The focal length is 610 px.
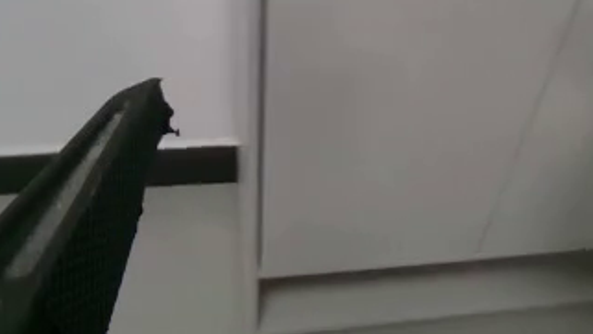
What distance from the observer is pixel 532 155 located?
0.61 metres

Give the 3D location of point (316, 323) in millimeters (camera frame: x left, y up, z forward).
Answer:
(-25, -199, 782)

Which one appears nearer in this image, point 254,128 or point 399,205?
point 254,128

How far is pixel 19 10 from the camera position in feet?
2.40

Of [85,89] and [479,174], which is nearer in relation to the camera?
[479,174]

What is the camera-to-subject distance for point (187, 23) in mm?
767

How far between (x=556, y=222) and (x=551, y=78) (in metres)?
0.25

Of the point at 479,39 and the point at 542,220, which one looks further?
the point at 542,220

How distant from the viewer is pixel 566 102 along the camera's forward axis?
562 mm

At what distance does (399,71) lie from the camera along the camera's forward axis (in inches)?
19.72

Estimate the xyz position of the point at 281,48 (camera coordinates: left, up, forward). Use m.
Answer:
(0.012, 0.092, 0.466)

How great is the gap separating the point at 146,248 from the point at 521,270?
520mm

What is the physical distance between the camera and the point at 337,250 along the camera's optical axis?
66.7cm

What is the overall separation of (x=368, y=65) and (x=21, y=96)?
0.53 meters

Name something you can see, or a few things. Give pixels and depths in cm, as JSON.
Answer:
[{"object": "cabinet", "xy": [423, 59], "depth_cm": 49.7}]

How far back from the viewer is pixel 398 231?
664 mm

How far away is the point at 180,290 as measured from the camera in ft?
2.67

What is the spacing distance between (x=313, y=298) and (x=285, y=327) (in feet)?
0.17
